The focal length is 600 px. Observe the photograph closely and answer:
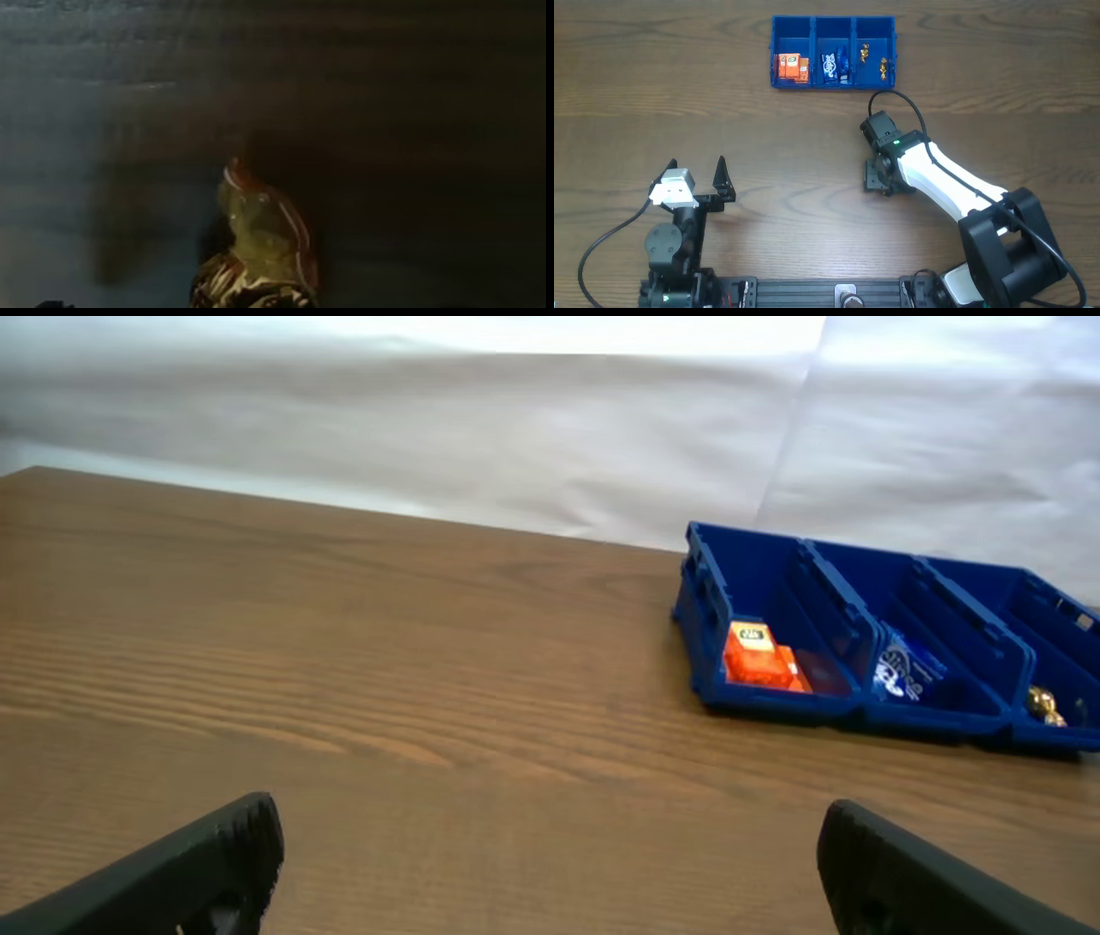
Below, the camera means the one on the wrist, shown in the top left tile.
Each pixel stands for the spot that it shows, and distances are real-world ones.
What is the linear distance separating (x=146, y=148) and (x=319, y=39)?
1.28 inches

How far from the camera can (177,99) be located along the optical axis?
92mm

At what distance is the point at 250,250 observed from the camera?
9.3 centimetres

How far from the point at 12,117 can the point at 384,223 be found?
0.208 ft

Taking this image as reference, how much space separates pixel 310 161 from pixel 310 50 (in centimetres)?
1.8

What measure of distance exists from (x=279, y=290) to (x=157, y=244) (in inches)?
0.96

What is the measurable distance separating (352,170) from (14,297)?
0.212ft

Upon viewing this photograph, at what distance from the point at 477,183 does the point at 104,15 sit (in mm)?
65

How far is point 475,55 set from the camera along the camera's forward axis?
0.090m

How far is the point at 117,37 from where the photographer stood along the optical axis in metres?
0.088

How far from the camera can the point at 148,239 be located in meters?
0.103

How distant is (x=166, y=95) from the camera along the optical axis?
0.092 metres

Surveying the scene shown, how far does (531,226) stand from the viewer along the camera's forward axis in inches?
4.05

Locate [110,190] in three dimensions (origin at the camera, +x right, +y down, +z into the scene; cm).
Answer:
(-2.7, 0.6, 9.9)

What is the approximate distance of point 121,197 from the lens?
0.326 feet

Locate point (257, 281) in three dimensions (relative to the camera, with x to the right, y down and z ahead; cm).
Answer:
(-0.2, 1.9, 9.3)

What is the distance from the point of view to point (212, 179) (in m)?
0.098

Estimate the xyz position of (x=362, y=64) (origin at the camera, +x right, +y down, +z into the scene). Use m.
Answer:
(0.014, -0.014, 0.090)
